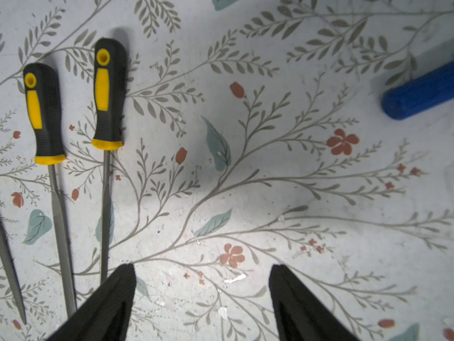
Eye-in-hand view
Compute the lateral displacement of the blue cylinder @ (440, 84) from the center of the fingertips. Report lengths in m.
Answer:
0.107 metres to the right.
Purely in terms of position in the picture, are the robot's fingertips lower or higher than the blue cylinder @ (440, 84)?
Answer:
Lower.
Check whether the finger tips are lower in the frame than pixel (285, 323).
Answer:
No.
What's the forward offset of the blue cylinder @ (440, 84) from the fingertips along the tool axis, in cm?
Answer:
3.4 centimetres.
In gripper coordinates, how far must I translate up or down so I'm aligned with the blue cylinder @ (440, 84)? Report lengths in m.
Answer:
0.076 metres up.
